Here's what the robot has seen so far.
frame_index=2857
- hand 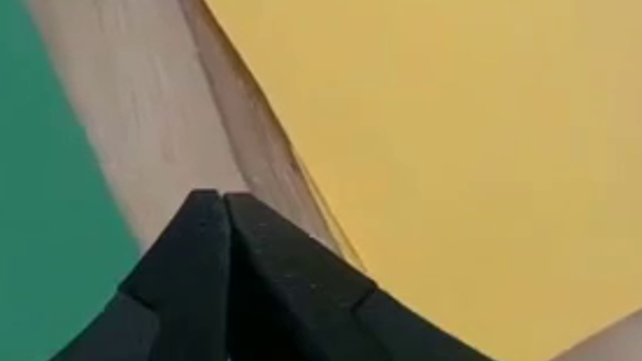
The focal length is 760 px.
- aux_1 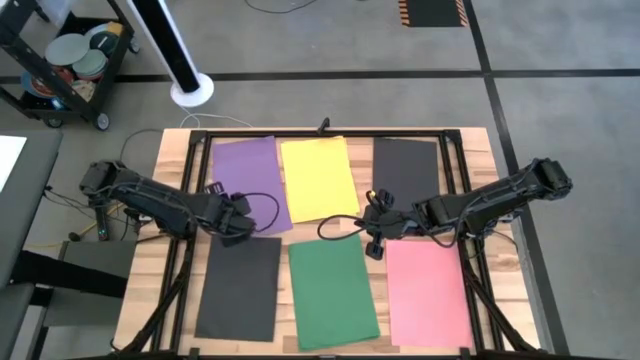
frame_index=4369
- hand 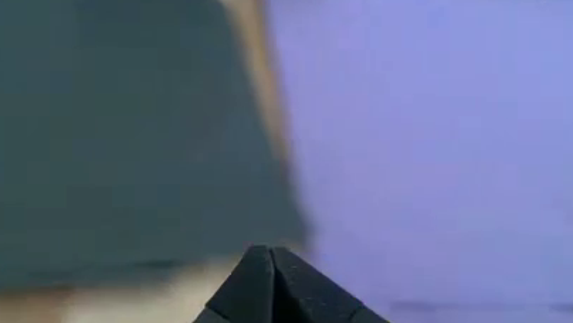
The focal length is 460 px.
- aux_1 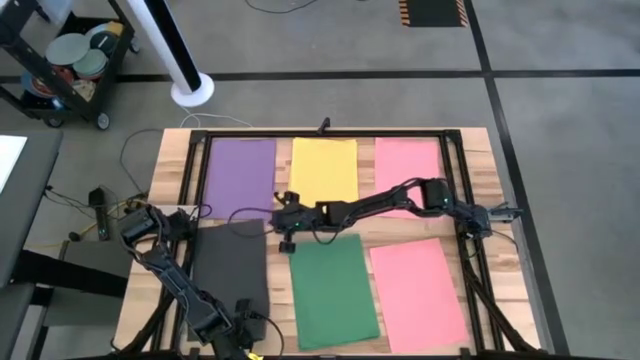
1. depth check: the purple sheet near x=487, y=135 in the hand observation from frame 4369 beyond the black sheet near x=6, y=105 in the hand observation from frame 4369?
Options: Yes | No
Yes
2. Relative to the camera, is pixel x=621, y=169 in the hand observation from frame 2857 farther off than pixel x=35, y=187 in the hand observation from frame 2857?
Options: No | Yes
Yes
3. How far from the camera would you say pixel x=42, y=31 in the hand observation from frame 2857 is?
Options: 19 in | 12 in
12 in
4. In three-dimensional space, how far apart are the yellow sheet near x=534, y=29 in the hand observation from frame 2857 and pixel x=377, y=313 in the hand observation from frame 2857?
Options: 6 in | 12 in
12 in
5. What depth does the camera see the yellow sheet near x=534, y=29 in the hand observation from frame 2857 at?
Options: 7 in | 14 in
14 in
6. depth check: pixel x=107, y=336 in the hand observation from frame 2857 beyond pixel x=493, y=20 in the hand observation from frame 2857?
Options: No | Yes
No
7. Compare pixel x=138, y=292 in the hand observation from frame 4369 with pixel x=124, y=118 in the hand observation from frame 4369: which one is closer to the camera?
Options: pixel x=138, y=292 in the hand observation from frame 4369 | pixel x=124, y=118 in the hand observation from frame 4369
pixel x=138, y=292 in the hand observation from frame 4369
